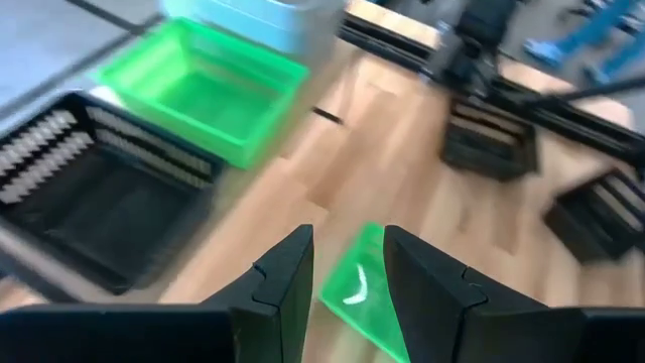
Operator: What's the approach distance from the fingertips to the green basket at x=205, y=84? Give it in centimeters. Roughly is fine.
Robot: I'd say 28 cm.
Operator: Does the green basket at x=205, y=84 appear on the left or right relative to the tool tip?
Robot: Looks like left.
